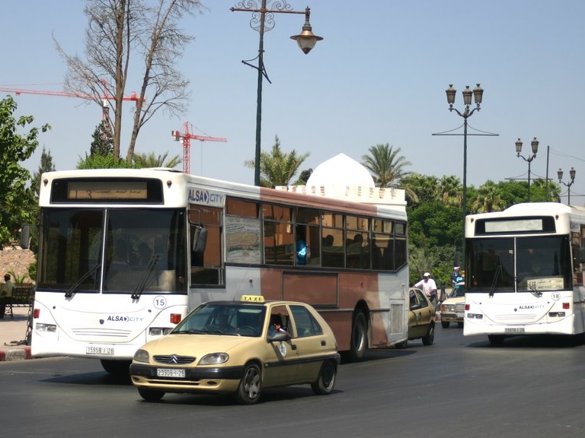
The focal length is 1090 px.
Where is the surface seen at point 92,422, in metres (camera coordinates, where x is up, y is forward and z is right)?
(-2.13, 11.34, -2.09)

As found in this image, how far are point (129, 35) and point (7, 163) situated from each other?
14133mm

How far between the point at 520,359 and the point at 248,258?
7413 millimetres

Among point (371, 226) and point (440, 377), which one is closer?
point (440, 377)

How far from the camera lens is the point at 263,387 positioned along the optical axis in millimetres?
13450

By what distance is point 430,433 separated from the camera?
1092cm

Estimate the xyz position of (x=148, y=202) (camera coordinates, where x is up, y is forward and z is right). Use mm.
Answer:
(235, 15576, -2059)

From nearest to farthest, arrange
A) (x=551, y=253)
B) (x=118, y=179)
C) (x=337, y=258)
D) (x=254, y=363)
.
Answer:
(x=254, y=363) → (x=118, y=179) → (x=337, y=258) → (x=551, y=253)

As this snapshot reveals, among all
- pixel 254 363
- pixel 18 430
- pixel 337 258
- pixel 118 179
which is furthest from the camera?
pixel 337 258

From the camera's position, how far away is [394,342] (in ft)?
75.9

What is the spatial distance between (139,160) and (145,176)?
5572cm

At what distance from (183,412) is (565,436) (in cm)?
425

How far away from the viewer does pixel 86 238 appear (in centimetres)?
1575

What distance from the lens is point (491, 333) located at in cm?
2517

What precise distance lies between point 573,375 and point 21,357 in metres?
10.5

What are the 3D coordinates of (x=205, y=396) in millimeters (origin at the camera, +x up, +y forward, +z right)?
(-2336, 14271, -1145)

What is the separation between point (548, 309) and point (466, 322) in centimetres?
191

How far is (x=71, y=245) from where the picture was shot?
15768mm

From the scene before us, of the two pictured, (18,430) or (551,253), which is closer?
(18,430)

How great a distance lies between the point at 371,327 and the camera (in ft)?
71.7

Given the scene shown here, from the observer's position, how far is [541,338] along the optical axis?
96.2ft

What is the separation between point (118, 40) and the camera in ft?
144

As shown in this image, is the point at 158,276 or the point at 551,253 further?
the point at 551,253
